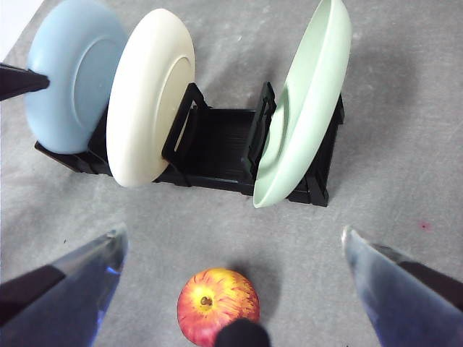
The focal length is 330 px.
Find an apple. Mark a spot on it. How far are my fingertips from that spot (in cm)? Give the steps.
Where the fingertips would meet: pixel (236, 235), depth ≈ 13.4 cm
Apple: pixel (218, 296), depth ≈ 28.3 cm
Ahead = object depth − fingertip depth = 28.3 − 13.4 = 14.9 cm
Right of the fingertips ≈ -1.6 cm
Down from the fingertips ≈ 8.2 cm
Straight-line distance = √(ahead² + right² + down²) = √(14.9² + (-1.6)² + 8.2²) = 17.1 cm
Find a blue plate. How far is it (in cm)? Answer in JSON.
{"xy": [81, 39], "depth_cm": 36.6}
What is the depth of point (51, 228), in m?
0.485
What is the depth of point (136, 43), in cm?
27.9
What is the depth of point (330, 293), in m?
0.311
